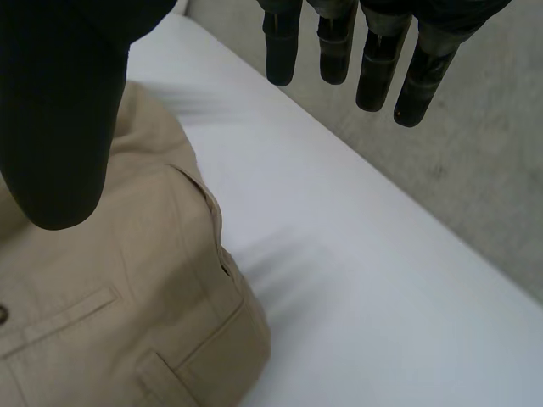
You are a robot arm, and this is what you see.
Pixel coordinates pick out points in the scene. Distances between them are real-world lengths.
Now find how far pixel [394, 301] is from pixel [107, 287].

304 mm

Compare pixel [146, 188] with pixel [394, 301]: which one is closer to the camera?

pixel [146, 188]

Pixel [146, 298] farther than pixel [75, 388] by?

53 mm

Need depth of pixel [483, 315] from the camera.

454 mm

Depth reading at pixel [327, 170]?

574 mm

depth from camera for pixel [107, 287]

244 mm

